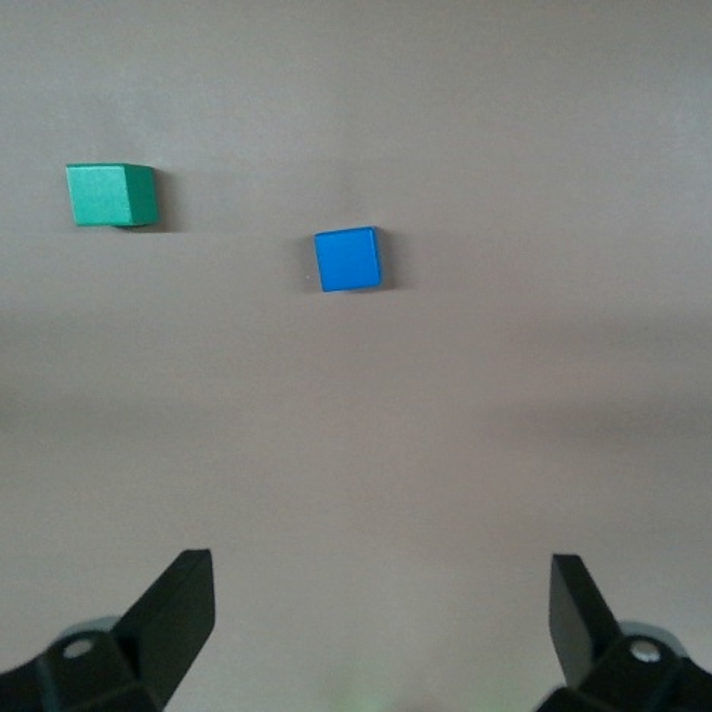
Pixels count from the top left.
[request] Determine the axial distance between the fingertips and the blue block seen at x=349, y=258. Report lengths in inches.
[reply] 13.3
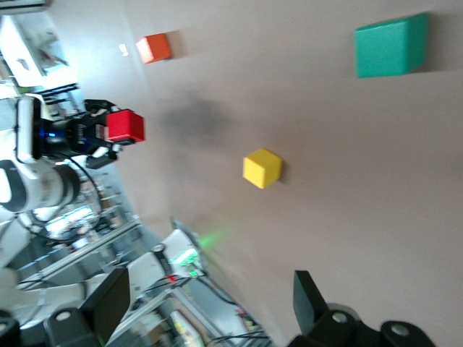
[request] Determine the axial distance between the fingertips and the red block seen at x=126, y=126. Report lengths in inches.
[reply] 13.7
